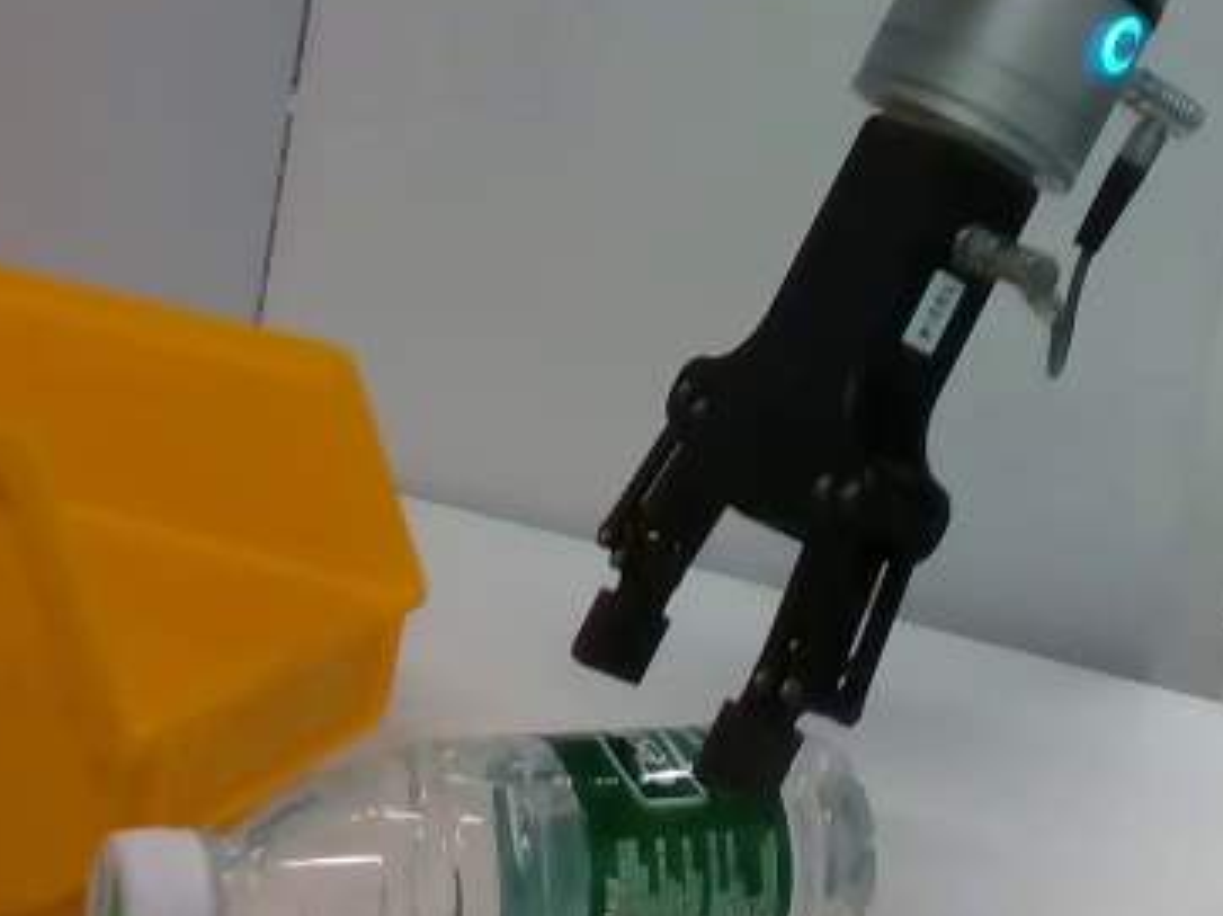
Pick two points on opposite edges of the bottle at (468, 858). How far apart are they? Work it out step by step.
True size ~ 17.7 cm
Endpoints: (99, 858), (873, 858)
Size in the image = 873 - 99 = 774 px
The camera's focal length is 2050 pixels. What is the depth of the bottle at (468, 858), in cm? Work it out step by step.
Depth = focal length * true size / size in the image = 2050 * 17.7 / 774 = 46.9 cm
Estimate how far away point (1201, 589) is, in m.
2.63
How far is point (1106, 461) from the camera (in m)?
0.83
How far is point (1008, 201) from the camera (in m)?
0.50
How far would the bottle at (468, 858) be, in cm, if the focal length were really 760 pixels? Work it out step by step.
Depth = focal length * true size / size in the image = 760 * 17.7 / 774 = 17.4 cm
